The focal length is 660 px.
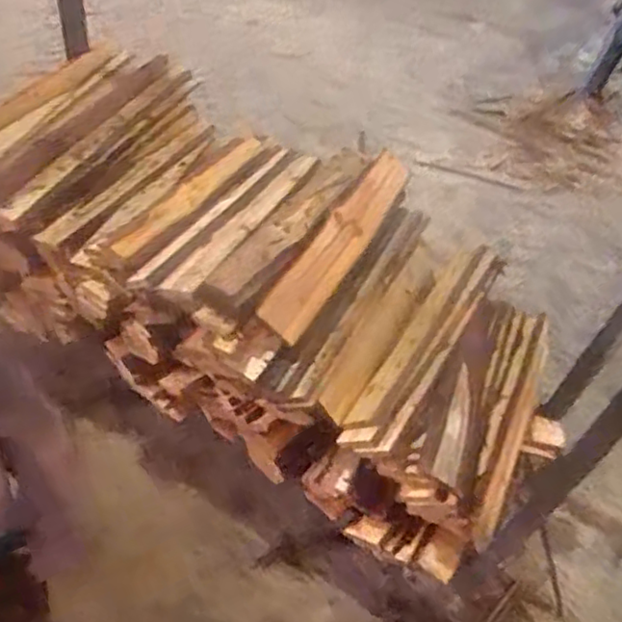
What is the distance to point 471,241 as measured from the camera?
2.170 metres

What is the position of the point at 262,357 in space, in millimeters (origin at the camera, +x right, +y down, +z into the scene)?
(-79, 76, 1075)

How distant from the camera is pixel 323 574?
134.8cm

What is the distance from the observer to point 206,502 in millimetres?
1413

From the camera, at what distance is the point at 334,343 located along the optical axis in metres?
1.122

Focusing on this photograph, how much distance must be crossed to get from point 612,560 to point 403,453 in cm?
72.0

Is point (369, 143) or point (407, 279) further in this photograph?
point (369, 143)

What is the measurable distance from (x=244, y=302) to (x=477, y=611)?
2.608ft

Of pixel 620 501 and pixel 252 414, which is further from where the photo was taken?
pixel 620 501

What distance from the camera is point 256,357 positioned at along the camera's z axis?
1069mm

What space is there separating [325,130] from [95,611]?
171.1 cm

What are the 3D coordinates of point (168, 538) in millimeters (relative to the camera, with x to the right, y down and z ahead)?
(-290, 464, 1354)

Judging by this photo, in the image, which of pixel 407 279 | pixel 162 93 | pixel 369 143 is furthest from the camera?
pixel 369 143

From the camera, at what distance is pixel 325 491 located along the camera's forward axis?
1148mm

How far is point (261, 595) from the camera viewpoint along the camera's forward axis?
1.323 metres

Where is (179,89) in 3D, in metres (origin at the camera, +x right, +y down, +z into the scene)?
(-0.305, -0.514, 1.538)

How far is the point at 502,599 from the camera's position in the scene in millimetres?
1351

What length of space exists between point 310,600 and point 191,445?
411mm

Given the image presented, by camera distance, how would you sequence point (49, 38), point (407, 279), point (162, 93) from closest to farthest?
point (407, 279)
point (162, 93)
point (49, 38)

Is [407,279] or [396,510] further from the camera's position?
[407,279]

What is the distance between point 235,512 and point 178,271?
0.598 metres

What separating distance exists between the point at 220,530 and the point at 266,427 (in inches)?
13.09

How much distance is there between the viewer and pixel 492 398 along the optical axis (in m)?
1.276
